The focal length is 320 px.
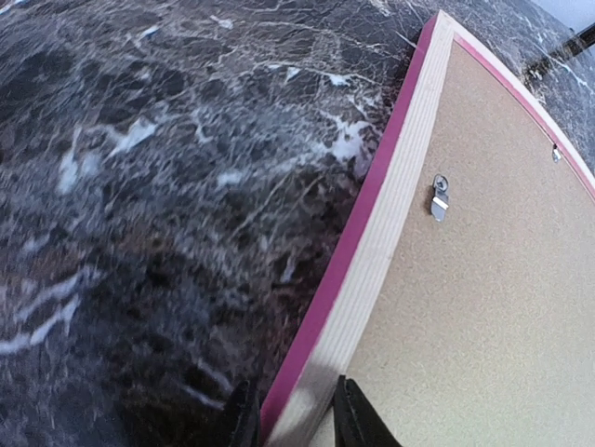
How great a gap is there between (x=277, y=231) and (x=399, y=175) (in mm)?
50

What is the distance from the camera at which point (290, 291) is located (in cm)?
11.5

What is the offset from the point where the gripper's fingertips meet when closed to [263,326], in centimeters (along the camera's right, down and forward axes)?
(-1.2, -1.8, 1.8)

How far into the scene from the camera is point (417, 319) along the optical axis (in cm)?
11.1

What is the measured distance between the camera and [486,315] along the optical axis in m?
0.125

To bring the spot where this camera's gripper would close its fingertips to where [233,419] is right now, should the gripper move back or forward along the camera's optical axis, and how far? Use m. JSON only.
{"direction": "back", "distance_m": 0.024}

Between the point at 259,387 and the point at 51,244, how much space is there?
0.302 feet

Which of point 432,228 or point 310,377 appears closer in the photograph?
point 310,377

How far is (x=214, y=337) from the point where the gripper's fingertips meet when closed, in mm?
34

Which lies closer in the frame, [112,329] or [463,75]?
[112,329]

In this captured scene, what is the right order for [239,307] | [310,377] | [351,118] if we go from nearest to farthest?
[310,377] → [239,307] → [351,118]

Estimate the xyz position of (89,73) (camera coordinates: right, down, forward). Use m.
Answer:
(-0.085, -0.065, 0.107)

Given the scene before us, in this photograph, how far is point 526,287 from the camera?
14.0cm

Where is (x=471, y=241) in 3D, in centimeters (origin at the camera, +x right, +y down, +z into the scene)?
(8.2, 0.8, 12.7)

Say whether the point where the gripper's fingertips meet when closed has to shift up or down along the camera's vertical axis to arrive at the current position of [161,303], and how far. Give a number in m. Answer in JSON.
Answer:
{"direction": "up", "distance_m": 0.027}

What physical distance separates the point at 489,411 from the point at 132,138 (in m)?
0.205

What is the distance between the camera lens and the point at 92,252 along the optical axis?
97 mm

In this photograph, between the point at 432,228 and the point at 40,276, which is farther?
the point at 432,228

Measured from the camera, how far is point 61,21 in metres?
0.106

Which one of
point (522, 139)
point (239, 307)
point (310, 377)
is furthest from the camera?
point (522, 139)

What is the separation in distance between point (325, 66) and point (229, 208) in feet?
0.277

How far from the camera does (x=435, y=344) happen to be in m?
0.112

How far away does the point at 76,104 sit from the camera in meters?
0.104

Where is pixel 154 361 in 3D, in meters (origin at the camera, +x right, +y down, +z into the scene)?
(-0.046, 0.047, 0.097)

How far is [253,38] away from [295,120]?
0.157 ft

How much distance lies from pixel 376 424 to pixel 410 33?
206mm

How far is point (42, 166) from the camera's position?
0.096 metres
